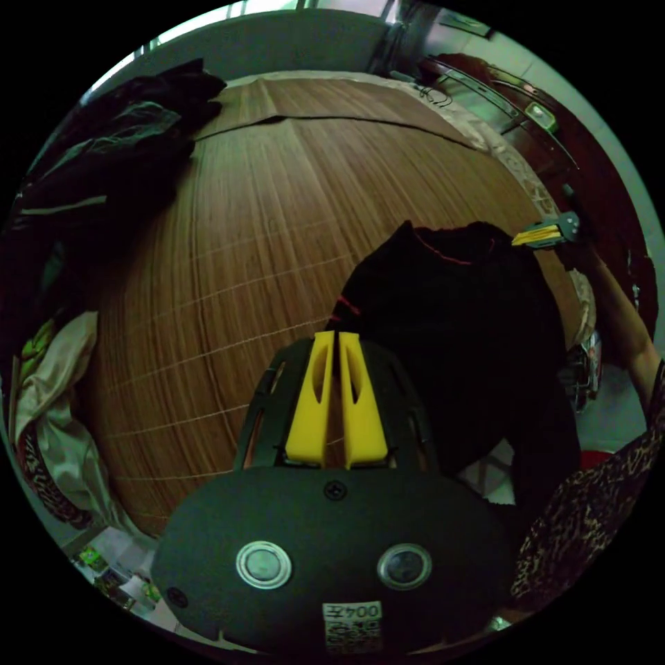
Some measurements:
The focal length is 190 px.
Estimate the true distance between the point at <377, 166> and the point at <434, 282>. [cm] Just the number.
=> 23.4
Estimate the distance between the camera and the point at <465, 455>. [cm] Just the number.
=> 19.3
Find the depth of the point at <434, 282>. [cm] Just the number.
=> 22.4
